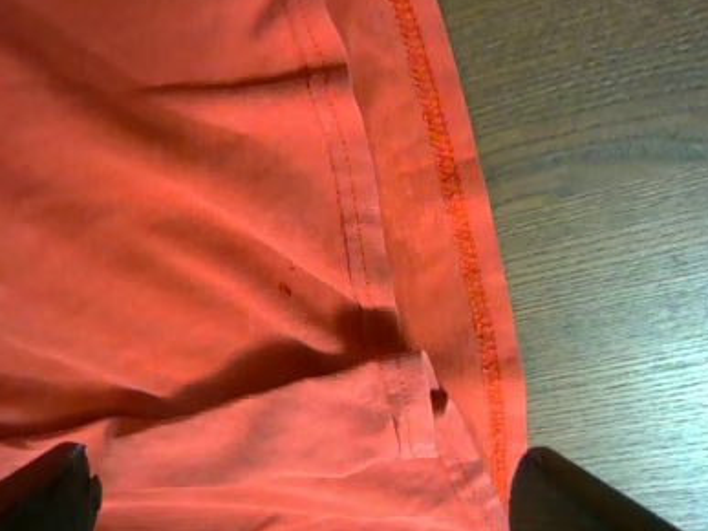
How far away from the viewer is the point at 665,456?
0.240 metres

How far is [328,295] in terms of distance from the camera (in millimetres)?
233

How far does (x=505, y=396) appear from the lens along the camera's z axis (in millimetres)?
239

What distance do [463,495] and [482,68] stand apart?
0.170 m

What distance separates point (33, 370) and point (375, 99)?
0.632 ft

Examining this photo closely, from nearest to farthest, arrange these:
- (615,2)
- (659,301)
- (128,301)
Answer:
(615,2)
(659,301)
(128,301)

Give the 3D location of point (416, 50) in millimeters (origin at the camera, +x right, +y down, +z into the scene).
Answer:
(21, -74, 205)

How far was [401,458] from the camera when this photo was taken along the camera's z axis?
251 millimetres

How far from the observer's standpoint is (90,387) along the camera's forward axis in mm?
257

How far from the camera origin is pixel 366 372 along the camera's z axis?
24.0cm

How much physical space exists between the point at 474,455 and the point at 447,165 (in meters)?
0.119

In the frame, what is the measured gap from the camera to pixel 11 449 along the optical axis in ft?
0.883

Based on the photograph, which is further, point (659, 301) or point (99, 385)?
point (99, 385)

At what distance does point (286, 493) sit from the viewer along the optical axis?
0.861 feet

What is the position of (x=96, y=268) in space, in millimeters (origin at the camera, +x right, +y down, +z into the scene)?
(-108, 1, 241)

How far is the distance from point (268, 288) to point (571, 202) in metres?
0.117

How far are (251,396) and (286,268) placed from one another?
59mm

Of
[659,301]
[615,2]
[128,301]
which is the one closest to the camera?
[615,2]

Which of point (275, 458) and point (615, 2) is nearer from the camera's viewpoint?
point (615, 2)

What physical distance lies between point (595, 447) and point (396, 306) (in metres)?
0.097

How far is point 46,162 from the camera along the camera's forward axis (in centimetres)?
23.0

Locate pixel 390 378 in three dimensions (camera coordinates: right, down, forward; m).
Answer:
(0.014, 0.045, 0.240)

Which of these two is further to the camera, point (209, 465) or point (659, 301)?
point (209, 465)
